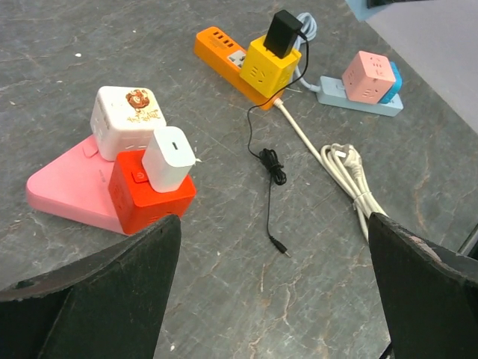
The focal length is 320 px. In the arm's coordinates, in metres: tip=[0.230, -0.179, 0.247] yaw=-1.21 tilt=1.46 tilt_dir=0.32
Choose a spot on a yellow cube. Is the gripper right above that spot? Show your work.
Yellow cube: pixel (267, 70)
Where the gripper would land: (201, 315)
Gap right in the picture ≈ 0.042 m
Gap up in the picture ≈ 0.309 m
Picture right, in the arm's axes = (cos(yaw), sin(yaw)) = (cos(-1.21), sin(-1.21)) = (0.353, -0.936)
Picture up, in the arm's axes = (-sin(yaw), cos(yaw)) = (0.936, 0.353)
Move = gap right × picture right + gap up × picture up = 0.042 × (0.353, -0.936) + 0.309 × (0.936, 0.353) = (0.304, 0.070) m
Target = tip + move = (0.230, -0.179) + (0.304, 0.070) = (0.534, -0.109) m
Distance to move = √(0.304² + 0.070²) = 0.312 m
Lined up (within 0.02 m)? 0.312 ≥ 0.02, so no
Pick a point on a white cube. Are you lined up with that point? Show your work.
White cube: pixel (126, 119)
Where the gripper would land: (201, 315)
Gap right in the picture ≈ -0.106 m
Gap up in the picture ≈ 0.156 m
Picture right, in the arm's axes = (cos(yaw), sin(yaw)) = (cos(-1.21), sin(-1.21)) = (0.353, -0.936)
Picture up, in the arm's axes = (-sin(yaw), cos(yaw)) = (0.936, 0.353)
Move = gap right × picture right + gap up × picture up = -0.106 × (0.353, -0.936) + 0.156 × (0.936, 0.353) = (0.109, 0.154) m
Target = tip + move = (0.230, -0.179) + (0.109, 0.154) = (0.339, -0.025) m
Distance to move = √(0.109² + 0.154²) = 0.189 m
Lined up (within 0.02 m)? 0.189 ≥ 0.02, so no
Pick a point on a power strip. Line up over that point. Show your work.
Power strip: pixel (218, 50)
Where the gripper would land: (201, 315)
Gap right in the picture ≈ -0.026 m, ignoring height (the point only appears right of the landing spot because of the viewpoint)
Gap up in the picture ≈ 0.378 m
Picture right, in the arm's axes = (cos(yaw), sin(yaw)) = (cos(-1.21), sin(-1.21)) = (0.353, -0.936)
Picture up, in the arm's axes = (-sin(yaw), cos(yaw)) = (0.936, 0.353)
Move = gap right × picture right + gap up × picture up = -0.026 × (0.353, -0.936) + 0.378 × (0.936, 0.353) = (0.345, 0.158) m
Target = tip + move = (0.230, -0.179) + (0.345, 0.158) = (0.575, -0.021) m
Distance to move = √(0.345² + 0.158²) = 0.379 m
Lined up already (within 0.02 m)? 0.379 ≥ 0.02, so no
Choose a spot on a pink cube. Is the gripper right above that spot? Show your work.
Pink cube: pixel (368, 78)
Where the gripper would land: (201, 315)
Gap right in the picture ≈ 0.210 m
Gap up in the picture ≈ 0.352 m
Picture right, in the arm's axes = (cos(yaw), sin(yaw)) = (cos(-1.21), sin(-1.21)) = (0.353, -0.936)
Picture up, in the arm's axes = (-sin(yaw), cos(yaw)) = (0.936, 0.353)
Move = gap right × picture right + gap up × picture up = 0.210 × (0.353, -0.936) + 0.352 × (0.936, 0.353) = (0.404, -0.072) m
Target = tip + move = (0.230, -0.179) + (0.404, -0.072) = (0.634, -0.251) m
Distance to move = √(0.404² + (-0.072)²) = 0.410 m
Lined up (within 0.02 m)? 0.410 ≥ 0.02, so no
